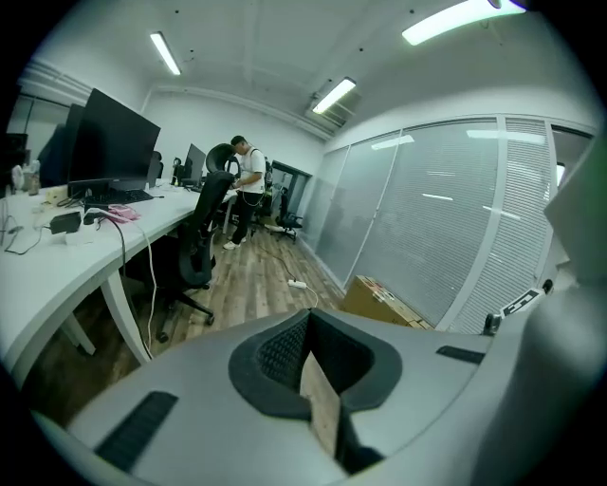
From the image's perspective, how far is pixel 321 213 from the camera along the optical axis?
3169 mm

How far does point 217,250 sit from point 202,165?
1163 millimetres

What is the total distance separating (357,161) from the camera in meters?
2.295

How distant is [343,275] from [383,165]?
1.703m

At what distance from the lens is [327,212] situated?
290.9 centimetres

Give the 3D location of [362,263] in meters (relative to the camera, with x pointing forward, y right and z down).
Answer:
(1.816, 0.748, 0.310)

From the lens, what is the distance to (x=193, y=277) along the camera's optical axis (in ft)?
2.089

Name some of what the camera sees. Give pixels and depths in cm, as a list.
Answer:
- person (248,185): 186.3 cm

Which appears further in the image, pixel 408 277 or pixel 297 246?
pixel 297 246

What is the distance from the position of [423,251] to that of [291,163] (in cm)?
363.6

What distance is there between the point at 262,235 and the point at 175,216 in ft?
8.747

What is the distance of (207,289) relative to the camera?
1.119 meters

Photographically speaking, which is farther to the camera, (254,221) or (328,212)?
(254,221)

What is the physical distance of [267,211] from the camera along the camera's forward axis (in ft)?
11.188

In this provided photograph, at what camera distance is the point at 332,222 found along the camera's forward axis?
2673mm

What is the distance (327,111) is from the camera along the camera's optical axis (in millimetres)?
2697

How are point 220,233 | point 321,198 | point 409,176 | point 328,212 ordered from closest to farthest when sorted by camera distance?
point 409,176
point 220,233
point 328,212
point 321,198

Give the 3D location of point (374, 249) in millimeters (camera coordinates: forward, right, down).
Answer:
(1695, 849, 114)
